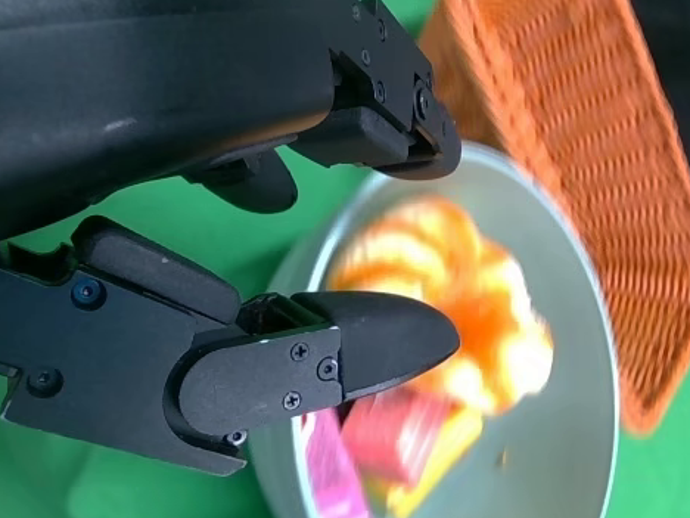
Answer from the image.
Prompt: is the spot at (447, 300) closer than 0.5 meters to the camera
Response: yes

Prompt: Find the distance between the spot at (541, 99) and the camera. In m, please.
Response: The depth is 0.449 meters.

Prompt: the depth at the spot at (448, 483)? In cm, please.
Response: Around 32.7 centimeters.

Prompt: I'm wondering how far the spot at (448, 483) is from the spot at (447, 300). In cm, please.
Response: My estimate is 12.1 centimeters.

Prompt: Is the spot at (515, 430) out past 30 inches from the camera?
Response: no

